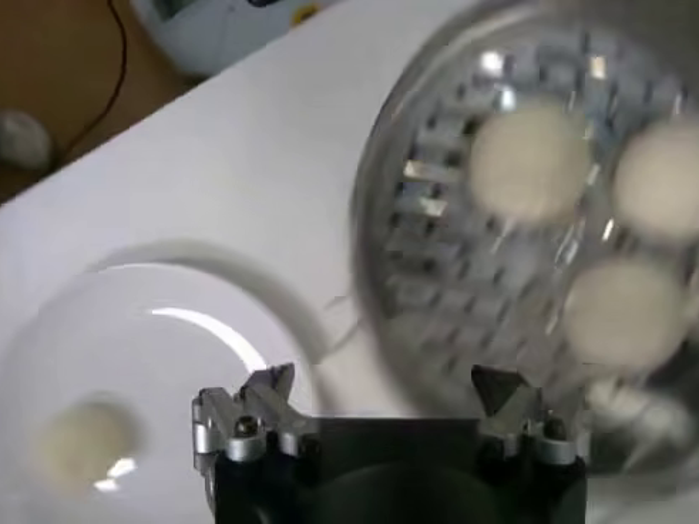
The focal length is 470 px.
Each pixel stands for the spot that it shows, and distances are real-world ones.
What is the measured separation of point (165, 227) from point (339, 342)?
0.662 feet

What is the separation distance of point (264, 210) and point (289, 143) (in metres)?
0.068

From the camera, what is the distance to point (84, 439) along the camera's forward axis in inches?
18.16

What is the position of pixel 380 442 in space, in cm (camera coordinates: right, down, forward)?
(1.0, 5.9, 15.3)

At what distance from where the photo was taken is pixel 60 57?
111.7cm

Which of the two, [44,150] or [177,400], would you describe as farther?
[44,150]

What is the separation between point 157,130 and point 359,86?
19.5 cm

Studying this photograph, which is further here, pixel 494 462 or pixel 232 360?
pixel 232 360

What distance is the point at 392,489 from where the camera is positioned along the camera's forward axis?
0.130 m

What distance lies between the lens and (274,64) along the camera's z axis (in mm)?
440

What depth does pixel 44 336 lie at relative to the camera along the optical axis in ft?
1.476

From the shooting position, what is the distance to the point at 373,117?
446mm

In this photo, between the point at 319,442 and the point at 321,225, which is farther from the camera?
the point at 321,225

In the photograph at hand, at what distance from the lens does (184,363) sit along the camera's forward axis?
0.460 m

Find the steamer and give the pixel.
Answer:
(442, 269)

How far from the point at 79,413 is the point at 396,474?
0.438m

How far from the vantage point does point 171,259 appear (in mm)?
455

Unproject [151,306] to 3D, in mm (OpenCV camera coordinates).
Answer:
(-188, 43, 447)
